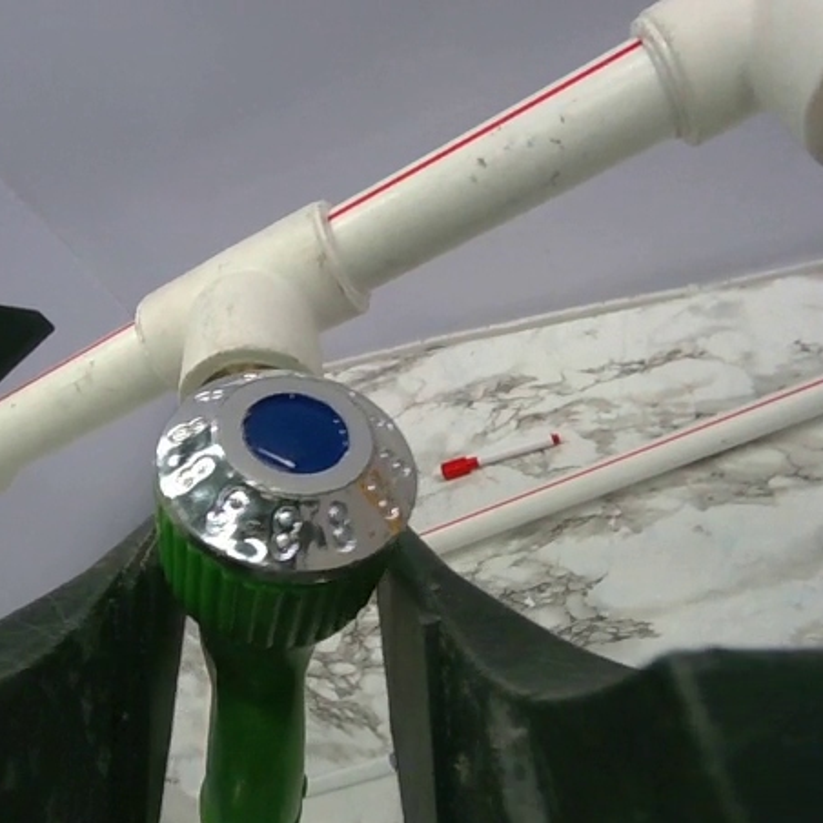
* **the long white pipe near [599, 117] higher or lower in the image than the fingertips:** higher
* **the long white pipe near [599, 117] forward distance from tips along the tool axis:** 8.0 centimeters
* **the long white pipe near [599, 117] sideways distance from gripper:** right 7.3 centimeters
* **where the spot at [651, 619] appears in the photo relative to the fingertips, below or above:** below
